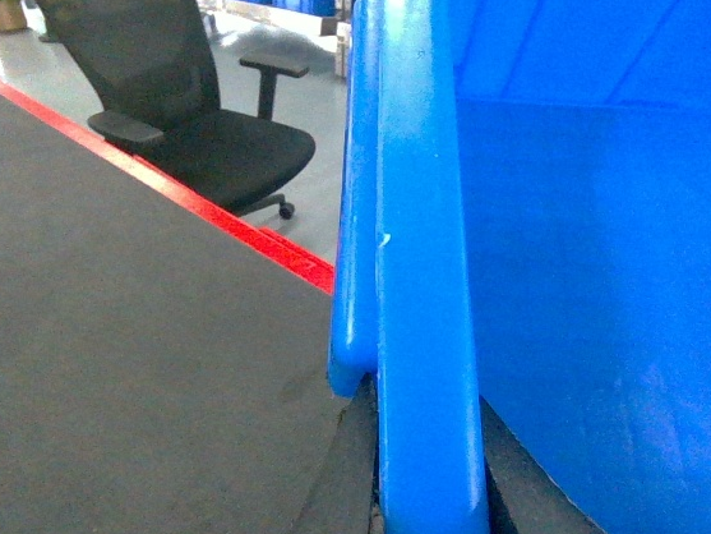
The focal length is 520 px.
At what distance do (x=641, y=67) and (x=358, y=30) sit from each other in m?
0.214

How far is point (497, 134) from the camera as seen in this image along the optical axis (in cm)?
30.3

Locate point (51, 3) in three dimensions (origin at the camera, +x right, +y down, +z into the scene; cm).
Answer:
(-72.8, -63.4, 125.8)

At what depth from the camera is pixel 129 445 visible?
1.264ft

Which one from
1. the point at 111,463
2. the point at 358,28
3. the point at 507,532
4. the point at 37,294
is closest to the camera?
the point at 507,532

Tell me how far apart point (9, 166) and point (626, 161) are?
824mm

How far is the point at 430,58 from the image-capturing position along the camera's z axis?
0.120 m

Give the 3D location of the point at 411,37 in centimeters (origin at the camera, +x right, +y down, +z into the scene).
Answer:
(1.3, -5.4, 12.3)

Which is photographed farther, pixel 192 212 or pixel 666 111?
pixel 192 212

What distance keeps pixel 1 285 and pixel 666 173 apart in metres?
0.607

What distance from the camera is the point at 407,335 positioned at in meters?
0.080

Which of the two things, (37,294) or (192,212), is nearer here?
(37,294)

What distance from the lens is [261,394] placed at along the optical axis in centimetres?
41.9

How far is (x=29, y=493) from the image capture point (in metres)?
0.354

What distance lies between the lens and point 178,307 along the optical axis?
1.662 ft

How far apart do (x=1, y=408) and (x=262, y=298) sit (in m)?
0.229

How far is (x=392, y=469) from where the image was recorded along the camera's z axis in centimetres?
7.3
